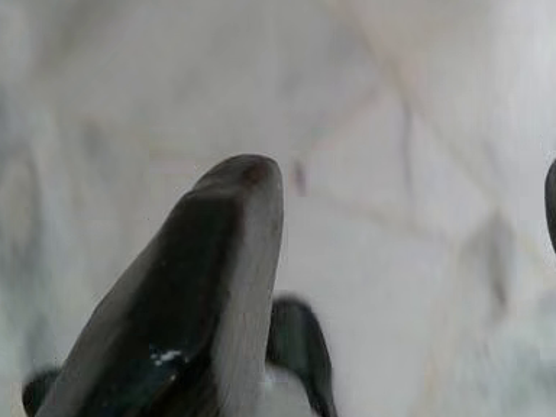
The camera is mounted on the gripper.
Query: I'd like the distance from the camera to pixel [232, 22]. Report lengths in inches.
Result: Approx. 32.0 in.
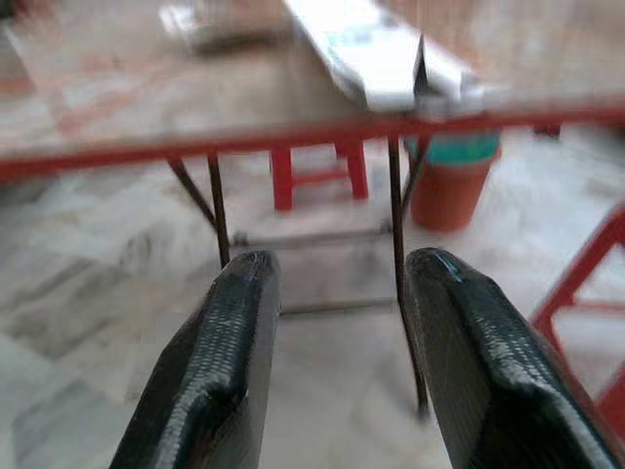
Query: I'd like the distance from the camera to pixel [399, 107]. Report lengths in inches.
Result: Approx. 9.3 in.
